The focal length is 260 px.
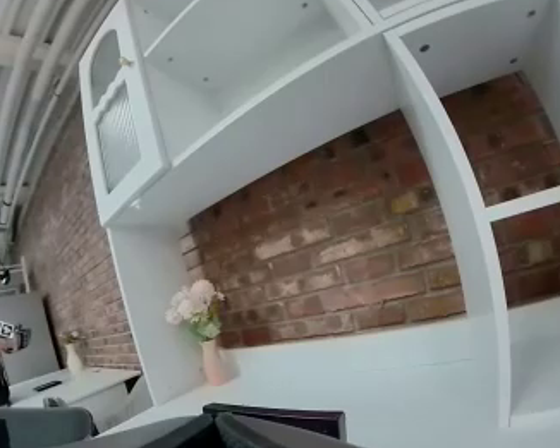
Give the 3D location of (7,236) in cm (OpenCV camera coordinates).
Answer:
(-347.3, -6.3, 226.4)

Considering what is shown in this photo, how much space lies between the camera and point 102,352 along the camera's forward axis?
3.950ft

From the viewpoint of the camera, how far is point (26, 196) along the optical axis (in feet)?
6.639

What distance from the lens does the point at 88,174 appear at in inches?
50.27

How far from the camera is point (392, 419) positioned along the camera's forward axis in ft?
1.039

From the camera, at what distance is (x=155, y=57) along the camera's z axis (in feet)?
1.830

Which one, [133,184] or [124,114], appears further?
[124,114]

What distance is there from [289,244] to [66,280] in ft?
5.843

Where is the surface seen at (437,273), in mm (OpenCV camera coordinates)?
(345, 93, 544)

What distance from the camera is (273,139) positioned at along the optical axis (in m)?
0.521

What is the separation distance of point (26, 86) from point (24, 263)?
79.80 inches

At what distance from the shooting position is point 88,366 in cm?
127.5

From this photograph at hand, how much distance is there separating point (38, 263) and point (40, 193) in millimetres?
707

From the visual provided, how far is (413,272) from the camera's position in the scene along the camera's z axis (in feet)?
1.860

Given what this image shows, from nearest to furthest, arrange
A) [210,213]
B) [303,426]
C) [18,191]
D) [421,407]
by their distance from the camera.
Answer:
[303,426]
[421,407]
[210,213]
[18,191]

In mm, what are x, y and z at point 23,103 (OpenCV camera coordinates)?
(-1803, -1050, 1346)

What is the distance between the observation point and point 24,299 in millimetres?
1574

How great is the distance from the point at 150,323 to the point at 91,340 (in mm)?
1193

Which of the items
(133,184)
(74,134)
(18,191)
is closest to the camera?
(133,184)

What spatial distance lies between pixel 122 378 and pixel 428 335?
47.72 inches

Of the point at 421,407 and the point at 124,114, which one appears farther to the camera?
the point at 124,114

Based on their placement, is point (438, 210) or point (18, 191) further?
point (18, 191)

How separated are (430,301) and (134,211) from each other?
28.48 inches
